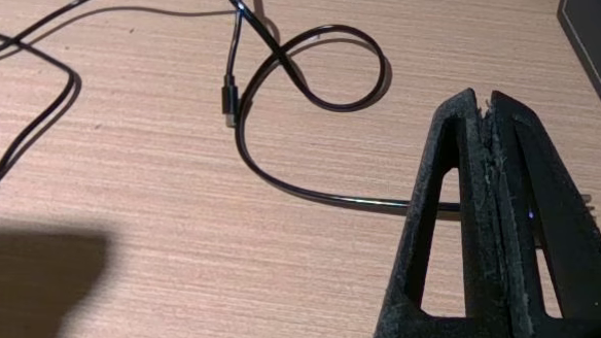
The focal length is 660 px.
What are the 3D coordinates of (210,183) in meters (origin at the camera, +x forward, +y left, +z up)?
(0.365, 0.045, -0.007)

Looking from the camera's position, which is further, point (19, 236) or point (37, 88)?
point (37, 88)

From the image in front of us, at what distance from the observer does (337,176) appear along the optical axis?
35.9cm

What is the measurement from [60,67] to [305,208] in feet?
0.60

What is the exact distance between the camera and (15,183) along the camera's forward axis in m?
0.38

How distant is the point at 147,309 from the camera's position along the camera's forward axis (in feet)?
1.05

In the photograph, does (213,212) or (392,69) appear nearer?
(213,212)

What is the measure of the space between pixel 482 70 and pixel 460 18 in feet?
0.17

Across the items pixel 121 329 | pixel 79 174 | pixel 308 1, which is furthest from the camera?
pixel 308 1

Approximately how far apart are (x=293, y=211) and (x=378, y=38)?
0.473 feet

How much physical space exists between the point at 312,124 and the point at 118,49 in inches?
5.49

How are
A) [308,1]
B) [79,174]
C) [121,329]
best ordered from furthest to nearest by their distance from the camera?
[308,1] > [79,174] > [121,329]

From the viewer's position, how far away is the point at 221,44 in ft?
1.43

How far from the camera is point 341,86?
404 millimetres

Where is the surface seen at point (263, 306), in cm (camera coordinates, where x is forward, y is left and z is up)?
(31.3, 1.5, -6.2)

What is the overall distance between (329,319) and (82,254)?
0.12m

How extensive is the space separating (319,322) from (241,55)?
191 mm

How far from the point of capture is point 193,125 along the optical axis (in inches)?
15.46

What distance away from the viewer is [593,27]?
374mm

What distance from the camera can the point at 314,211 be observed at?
346 millimetres

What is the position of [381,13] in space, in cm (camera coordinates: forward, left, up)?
(44.6, -5.5, 10.6)

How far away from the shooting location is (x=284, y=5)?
1.501 ft
